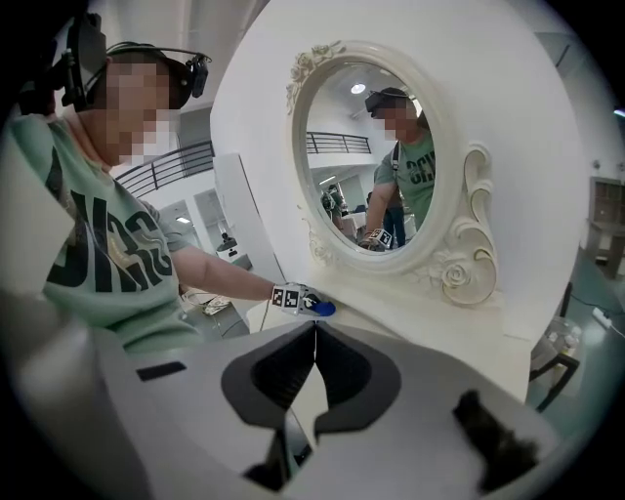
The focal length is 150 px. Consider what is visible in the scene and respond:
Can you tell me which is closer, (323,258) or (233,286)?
(233,286)

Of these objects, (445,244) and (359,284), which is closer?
(445,244)

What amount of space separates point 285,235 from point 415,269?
86.3 cm

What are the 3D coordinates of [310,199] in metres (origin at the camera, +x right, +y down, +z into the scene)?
(-0.022, -0.201, 0.576)

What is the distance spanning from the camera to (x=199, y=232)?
2803mm

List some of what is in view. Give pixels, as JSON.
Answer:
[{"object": "mirror", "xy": [366, 147]}]

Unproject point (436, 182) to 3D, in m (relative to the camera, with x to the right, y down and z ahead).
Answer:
(0.217, -0.121, 0.208)

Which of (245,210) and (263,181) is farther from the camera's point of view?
(245,210)

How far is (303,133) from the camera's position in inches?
18.82

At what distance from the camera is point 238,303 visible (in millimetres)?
1343

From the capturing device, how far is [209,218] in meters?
3.047

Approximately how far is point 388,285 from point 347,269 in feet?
0.577

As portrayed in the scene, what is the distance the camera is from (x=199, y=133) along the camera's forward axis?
252.5cm

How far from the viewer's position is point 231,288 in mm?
398

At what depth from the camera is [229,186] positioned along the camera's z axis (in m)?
1.227

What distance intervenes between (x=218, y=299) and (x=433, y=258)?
2173 mm

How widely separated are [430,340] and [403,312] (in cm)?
10.1

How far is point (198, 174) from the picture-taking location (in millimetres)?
2638
